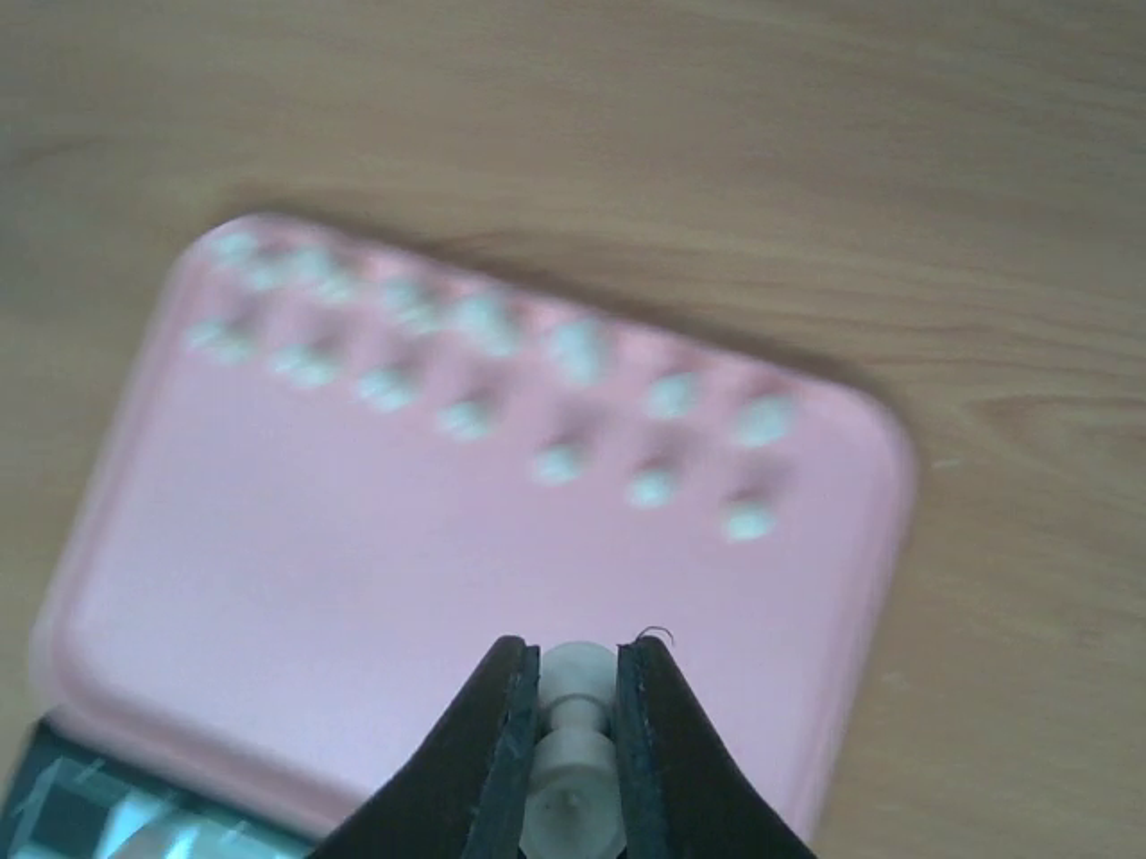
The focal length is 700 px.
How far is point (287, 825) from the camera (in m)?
0.26
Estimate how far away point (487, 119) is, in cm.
30.4
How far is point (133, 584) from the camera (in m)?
0.29
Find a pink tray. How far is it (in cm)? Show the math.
Position in the image: (292, 568)
Opposite edges: (101, 462), (853, 693)
Size in the image = √((853 − 101)² + (693 − 462)²) = 787 px
Actual size ≈ 32.2 cm
Distance from the camera = focal length × actual size / size in the image = 700 × 32.2 / 787 = 28.6 cm
